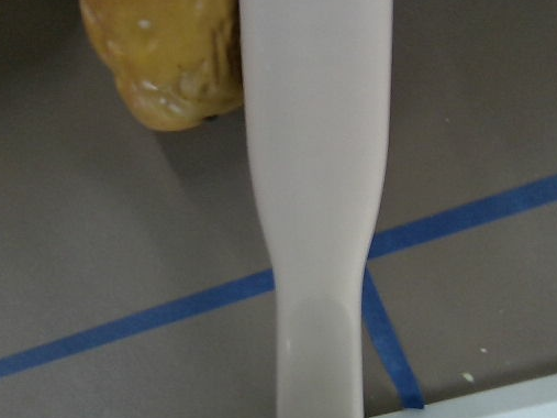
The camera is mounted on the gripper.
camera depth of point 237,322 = 0.231m
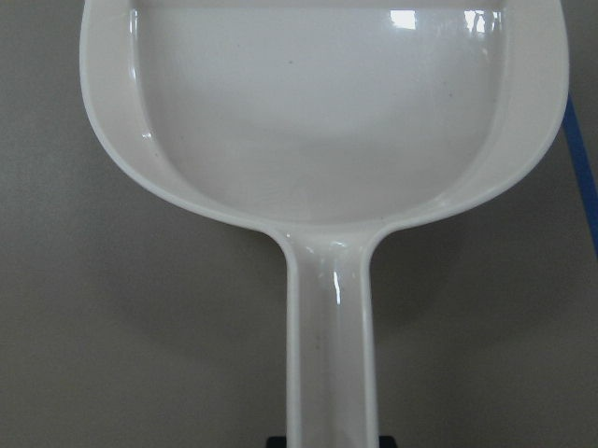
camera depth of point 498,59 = 0.224m
